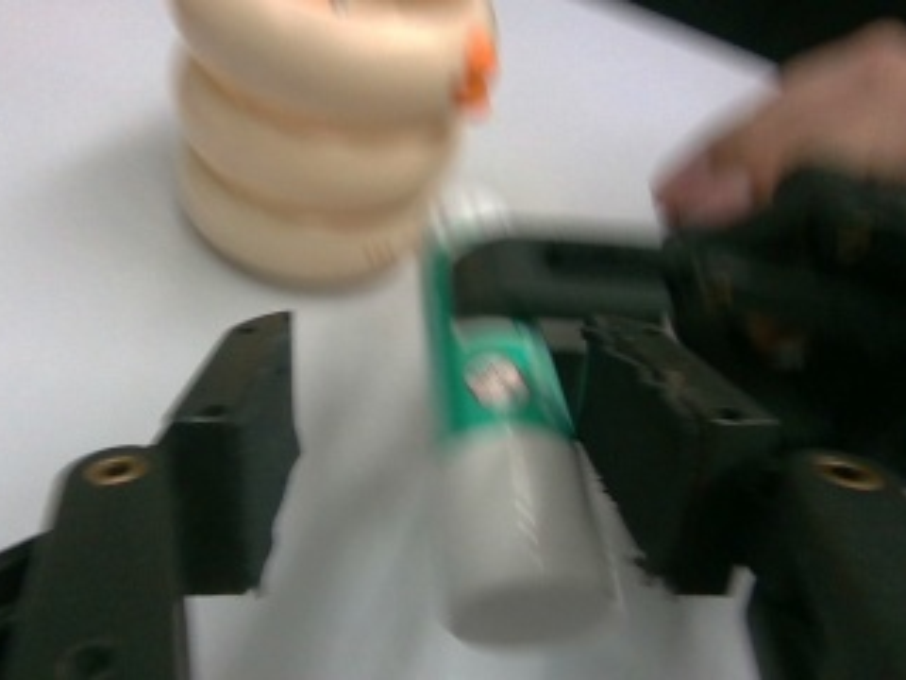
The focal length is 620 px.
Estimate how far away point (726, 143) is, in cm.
16.9
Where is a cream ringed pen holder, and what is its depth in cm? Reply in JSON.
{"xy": [329, 92], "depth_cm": 17.0}
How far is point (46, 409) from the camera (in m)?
0.180
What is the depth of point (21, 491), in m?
0.163
